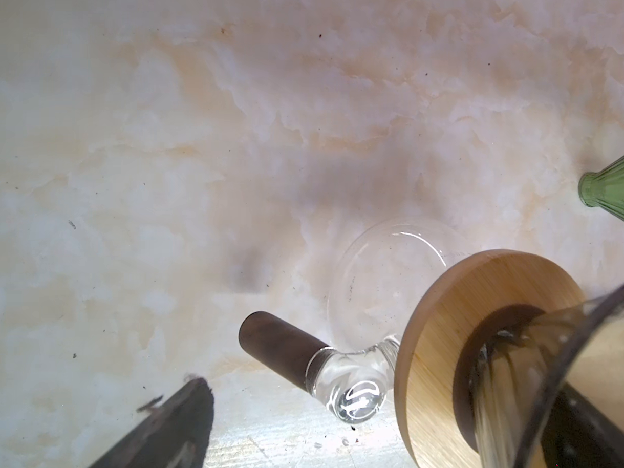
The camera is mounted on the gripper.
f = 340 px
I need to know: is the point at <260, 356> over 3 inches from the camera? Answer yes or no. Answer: yes
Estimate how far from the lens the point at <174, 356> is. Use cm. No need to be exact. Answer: 23 centimeters
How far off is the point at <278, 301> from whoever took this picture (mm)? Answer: 240 millimeters
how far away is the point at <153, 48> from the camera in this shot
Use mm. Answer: 215 millimeters
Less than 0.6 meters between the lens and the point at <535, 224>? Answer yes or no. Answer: yes
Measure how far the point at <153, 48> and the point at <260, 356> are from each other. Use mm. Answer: 178 millimeters
